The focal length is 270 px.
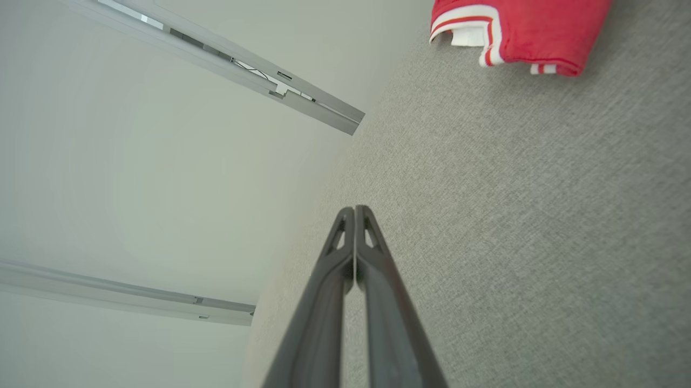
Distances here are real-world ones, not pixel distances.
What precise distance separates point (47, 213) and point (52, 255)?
21.4 centimetres

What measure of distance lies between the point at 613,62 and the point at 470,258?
0.131 m

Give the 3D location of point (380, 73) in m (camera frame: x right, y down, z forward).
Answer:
(0.089, -0.299, 0.663)

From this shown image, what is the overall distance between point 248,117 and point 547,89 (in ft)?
2.221

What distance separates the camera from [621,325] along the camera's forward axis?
0.337ft

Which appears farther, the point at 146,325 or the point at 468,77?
the point at 146,325

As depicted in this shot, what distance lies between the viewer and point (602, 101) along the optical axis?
132 mm

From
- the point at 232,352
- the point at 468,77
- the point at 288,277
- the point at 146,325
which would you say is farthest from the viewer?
the point at 232,352

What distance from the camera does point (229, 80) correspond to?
0.644 meters

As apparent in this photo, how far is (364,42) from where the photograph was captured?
24.34 inches

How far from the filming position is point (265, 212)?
2.958 ft

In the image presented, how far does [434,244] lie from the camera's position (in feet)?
0.645

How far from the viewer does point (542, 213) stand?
0.141 m

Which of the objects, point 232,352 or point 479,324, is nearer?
point 479,324

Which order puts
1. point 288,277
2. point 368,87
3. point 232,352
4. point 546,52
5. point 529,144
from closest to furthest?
point 546,52, point 529,144, point 288,277, point 368,87, point 232,352

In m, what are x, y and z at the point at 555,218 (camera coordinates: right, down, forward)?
(0.109, 0.013, 0.135)

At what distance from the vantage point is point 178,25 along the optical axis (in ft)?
1.854

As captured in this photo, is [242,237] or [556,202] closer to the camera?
[556,202]

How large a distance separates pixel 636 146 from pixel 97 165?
104.3 cm

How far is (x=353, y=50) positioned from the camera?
62.8 centimetres

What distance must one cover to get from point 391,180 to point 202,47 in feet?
1.948

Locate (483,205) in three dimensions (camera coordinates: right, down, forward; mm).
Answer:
(90, 8, 172)

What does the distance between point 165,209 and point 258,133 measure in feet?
1.387
